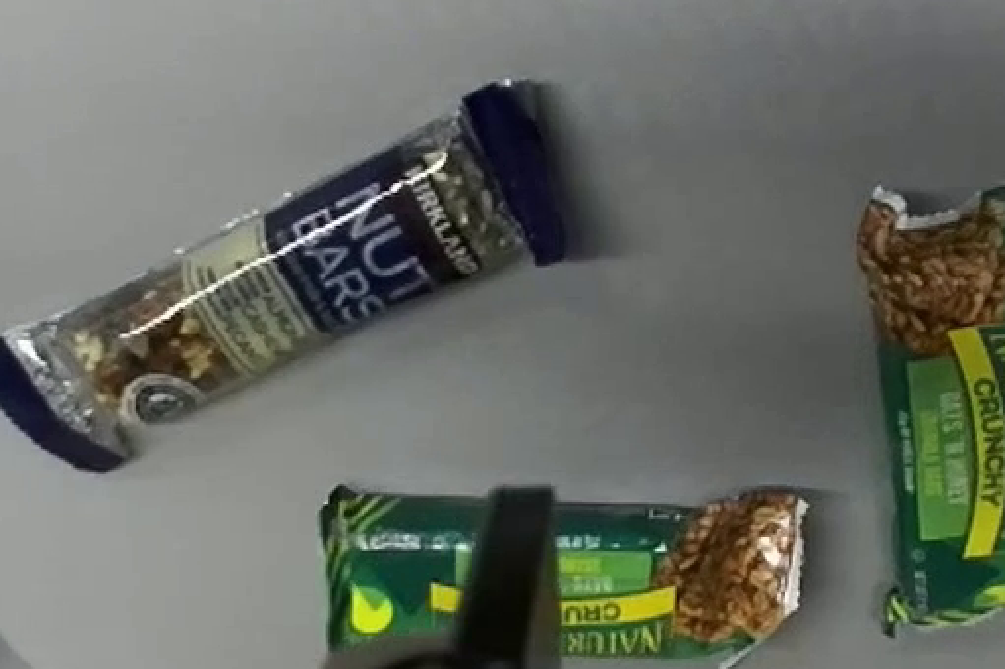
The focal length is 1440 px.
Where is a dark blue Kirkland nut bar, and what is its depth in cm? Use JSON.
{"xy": [429, 211], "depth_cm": 35.1}
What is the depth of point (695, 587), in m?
0.393
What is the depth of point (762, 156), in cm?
36.7
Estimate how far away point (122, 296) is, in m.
0.367
